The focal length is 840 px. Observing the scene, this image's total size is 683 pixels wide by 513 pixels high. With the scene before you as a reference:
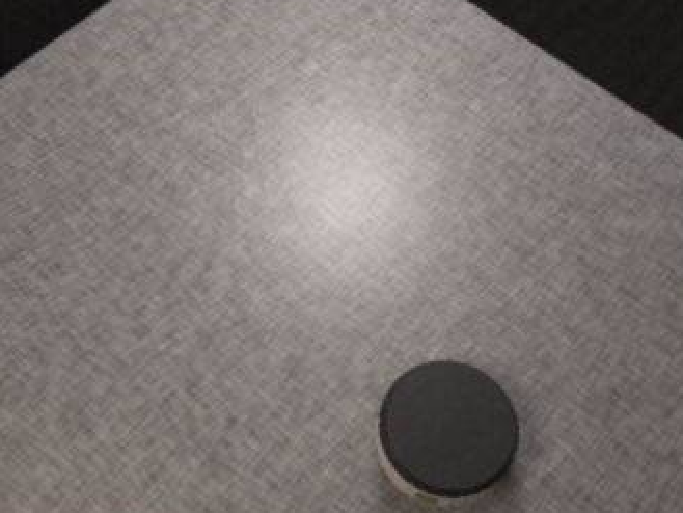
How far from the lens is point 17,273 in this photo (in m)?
0.574

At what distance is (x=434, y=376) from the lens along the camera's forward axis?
51.2 centimetres

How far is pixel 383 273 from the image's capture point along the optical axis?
1.915 ft

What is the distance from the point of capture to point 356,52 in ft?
2.222

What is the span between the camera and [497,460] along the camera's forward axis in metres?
0.488

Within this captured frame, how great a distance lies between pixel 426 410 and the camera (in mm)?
501

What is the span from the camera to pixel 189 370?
545 millimetres
